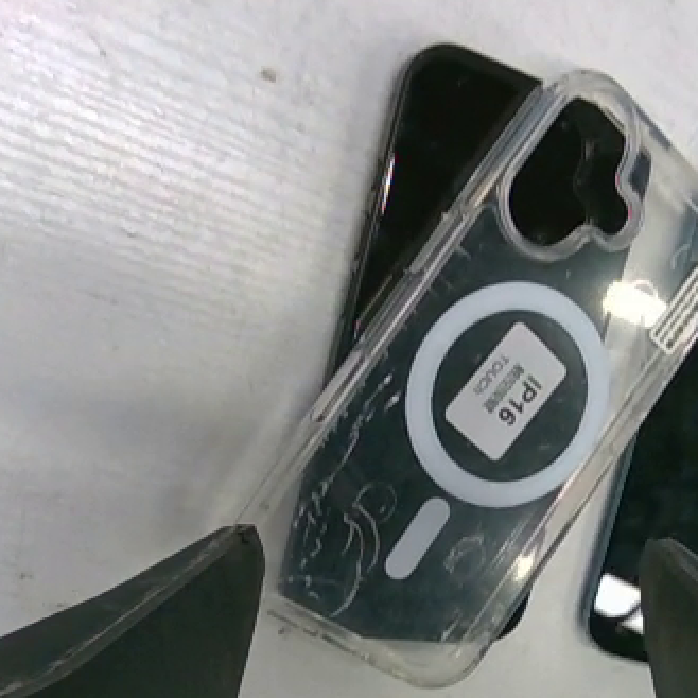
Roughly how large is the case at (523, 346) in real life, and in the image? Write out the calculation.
Actual size ≈ 15.4 cm
Edges: (325, 636), (664, 141)
Apparent size = √((664 − 325)² + (636 − 141)²) = 600 px
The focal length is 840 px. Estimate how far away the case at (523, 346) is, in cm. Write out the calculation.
Depth = focal length × actual size / apparent size = 840 × 15.4 / 600 = 21.6 cm
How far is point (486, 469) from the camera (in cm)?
21.1
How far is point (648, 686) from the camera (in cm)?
27.8
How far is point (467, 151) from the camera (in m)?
0.203
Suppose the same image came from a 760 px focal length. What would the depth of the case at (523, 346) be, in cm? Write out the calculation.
Depth = focal length × actual size / apparent size = 760 × 15.4 / 600 = 19.5 cm
